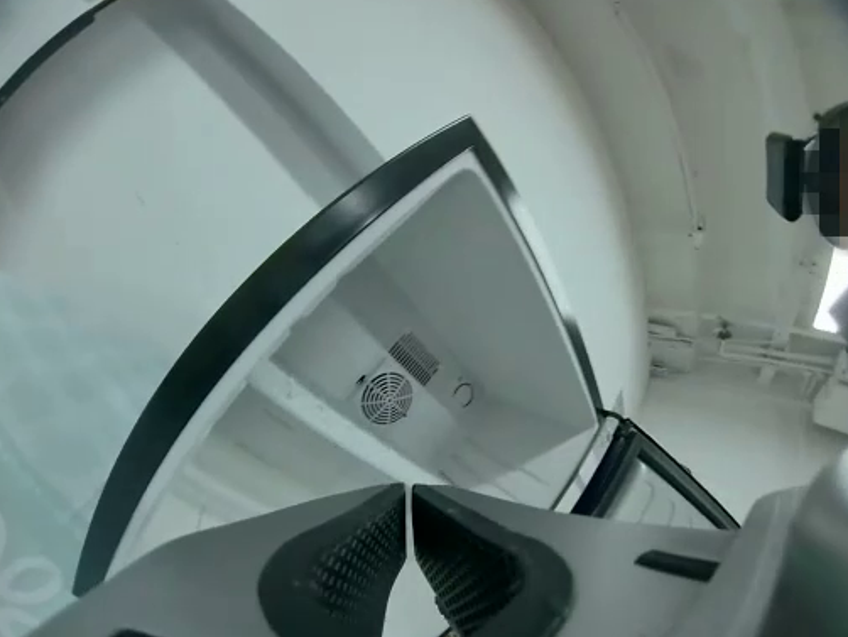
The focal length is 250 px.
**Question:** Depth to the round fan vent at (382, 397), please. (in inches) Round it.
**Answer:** 14 in

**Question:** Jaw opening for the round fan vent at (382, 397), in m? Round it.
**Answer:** 0.08 m

